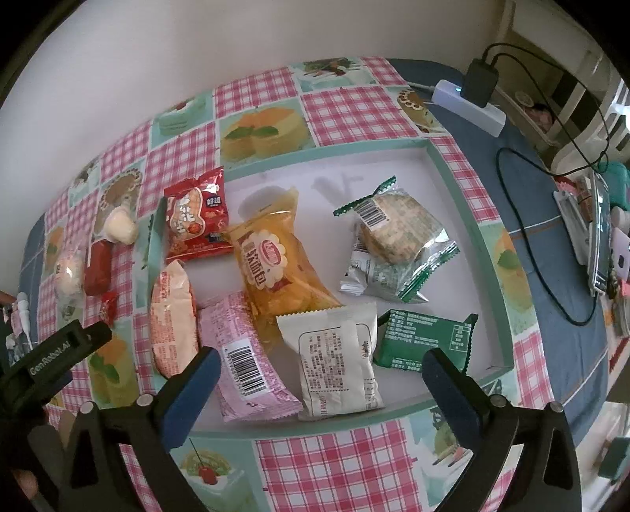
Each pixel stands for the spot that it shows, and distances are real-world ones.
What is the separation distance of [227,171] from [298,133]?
0.104 metres

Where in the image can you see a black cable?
[529, 252]

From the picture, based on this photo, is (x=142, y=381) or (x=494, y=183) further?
(x=494, y=183)

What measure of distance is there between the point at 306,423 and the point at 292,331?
0.243 ft

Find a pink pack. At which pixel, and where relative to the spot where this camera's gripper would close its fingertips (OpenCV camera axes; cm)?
[245,355], offset (-5.0, 1.5, 2.2)

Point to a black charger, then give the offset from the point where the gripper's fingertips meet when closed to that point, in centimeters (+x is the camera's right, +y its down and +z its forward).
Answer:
[473, 99], offset (21.3, -28.5, 8.7)

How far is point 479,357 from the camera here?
167 mm

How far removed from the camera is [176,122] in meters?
0.269

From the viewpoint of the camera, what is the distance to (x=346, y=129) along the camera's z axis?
9.75 inches

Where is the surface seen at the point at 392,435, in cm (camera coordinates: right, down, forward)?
(5.9, 12.7, 16.0)

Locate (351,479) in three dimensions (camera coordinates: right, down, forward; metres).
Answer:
(0.026, 0.164, 0.146)

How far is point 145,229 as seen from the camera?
0.773 ft

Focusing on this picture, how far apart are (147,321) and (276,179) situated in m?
0.200

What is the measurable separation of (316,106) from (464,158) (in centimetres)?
19.8

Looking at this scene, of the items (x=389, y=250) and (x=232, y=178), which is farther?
(x=232, y=178)

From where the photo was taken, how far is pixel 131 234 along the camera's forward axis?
21.8 centimetres

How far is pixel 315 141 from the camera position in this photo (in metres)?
0.244

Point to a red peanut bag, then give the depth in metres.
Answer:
(195,216), 0.194 metres

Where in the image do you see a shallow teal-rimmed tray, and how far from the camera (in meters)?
[457, 203], 0.192 meters

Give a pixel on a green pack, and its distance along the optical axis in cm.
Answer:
(425, 339), 15.4 cm

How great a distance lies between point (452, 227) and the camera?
0.655ft

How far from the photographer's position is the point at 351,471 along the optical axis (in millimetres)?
149

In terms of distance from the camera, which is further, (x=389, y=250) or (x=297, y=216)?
(x=297, y=216)
